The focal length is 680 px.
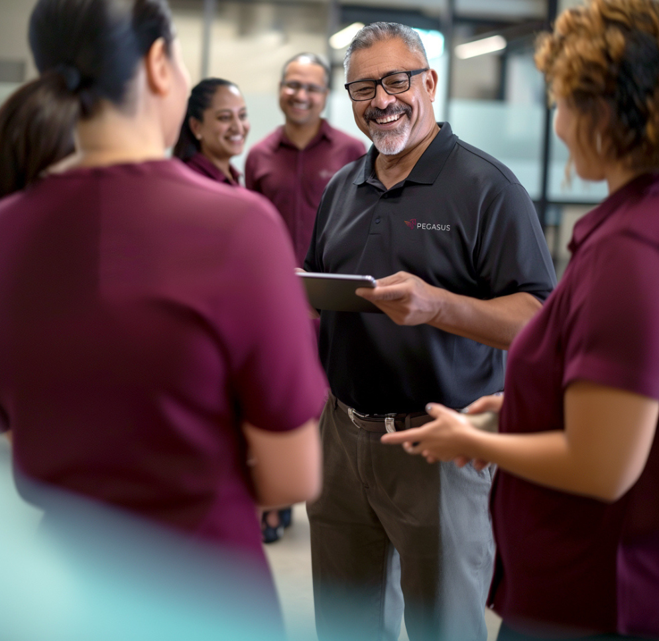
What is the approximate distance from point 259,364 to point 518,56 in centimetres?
515

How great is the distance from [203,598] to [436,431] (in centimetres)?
42

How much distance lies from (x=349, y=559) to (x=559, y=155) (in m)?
4.39

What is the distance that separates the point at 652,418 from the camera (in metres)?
0.79

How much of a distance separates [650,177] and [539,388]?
1.00ft

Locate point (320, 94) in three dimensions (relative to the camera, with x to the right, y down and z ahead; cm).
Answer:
(-4, -111, 335)

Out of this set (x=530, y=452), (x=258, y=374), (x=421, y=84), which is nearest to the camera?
(x=258, y=374)

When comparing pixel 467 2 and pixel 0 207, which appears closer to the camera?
pixel 0 207

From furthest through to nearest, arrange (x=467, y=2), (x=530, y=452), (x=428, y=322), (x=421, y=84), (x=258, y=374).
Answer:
(x=467, y=2) > (x=421, y=84) > (x=428, y=322) > (x=530, y=452) > (x=258, y=374)

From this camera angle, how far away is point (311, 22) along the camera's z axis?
494cm

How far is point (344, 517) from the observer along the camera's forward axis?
1685mm

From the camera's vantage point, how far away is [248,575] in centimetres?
80

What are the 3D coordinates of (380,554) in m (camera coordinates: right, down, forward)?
(0.13, 0.58, 1.69)

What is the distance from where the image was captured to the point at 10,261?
739mm

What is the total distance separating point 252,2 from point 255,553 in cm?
480

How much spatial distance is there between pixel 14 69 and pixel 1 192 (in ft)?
14.6

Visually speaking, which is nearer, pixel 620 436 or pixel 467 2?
pixel 620 436

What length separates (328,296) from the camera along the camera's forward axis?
1418 mm

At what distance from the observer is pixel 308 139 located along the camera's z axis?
334cm

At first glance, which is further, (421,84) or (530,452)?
(421,84)

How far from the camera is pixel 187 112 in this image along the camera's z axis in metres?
3.08

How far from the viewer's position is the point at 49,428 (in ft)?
2.43

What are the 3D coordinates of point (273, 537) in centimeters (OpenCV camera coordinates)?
(-24, 92, 290)
